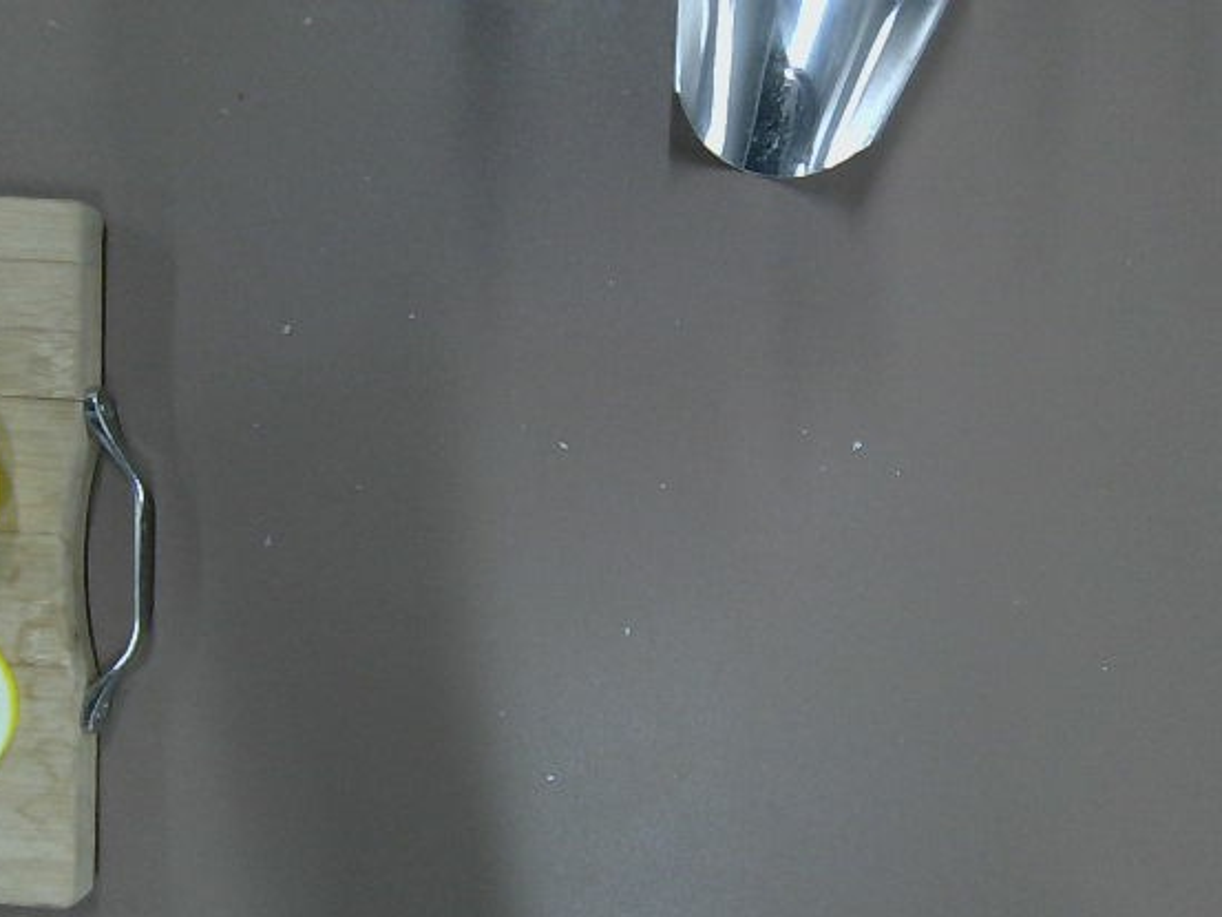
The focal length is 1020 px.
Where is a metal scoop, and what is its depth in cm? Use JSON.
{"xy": [789, 87], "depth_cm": 33.0}
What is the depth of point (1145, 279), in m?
0.36
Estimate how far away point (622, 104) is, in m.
0.35
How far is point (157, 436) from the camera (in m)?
0.36
